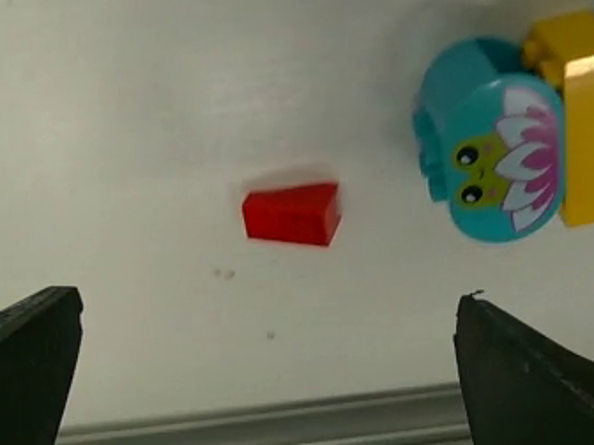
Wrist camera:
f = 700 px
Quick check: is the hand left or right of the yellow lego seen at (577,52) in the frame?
left
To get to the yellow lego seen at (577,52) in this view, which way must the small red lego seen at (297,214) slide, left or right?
right
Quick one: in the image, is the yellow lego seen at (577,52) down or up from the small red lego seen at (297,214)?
up
